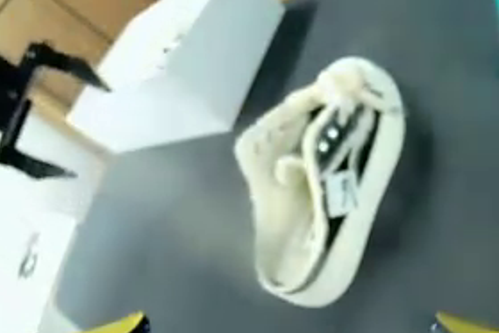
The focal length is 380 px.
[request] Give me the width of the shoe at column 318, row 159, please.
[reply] Around 134 millimeters.
